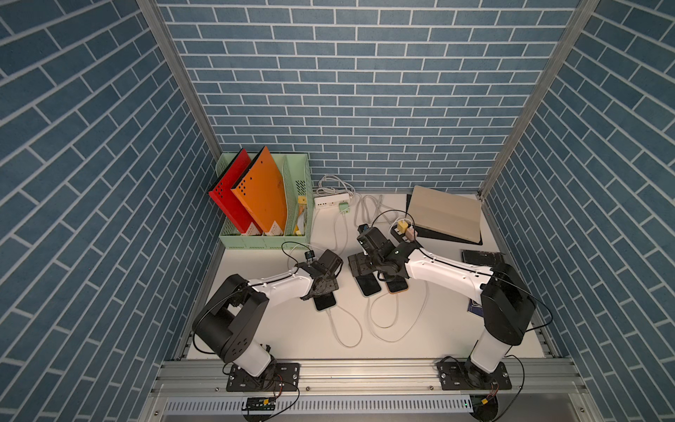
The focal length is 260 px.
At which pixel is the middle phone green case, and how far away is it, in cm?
(367, 287), 90.4 cm
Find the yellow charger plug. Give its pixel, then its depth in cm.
(402, 225), 102.4 cm
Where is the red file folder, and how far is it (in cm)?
(221, 193), 84.4 cm
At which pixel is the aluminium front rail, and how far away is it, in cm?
(326, 378), 76.4 cm
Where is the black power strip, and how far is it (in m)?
(401, 236), 1.044 m
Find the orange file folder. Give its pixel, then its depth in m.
(260, 189), 0.847 m
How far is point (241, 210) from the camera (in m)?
0.872
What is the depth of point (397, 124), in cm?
99.5
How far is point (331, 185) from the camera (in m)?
1.232
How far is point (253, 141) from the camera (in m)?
1.058
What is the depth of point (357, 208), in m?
1.184
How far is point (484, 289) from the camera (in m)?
0.470
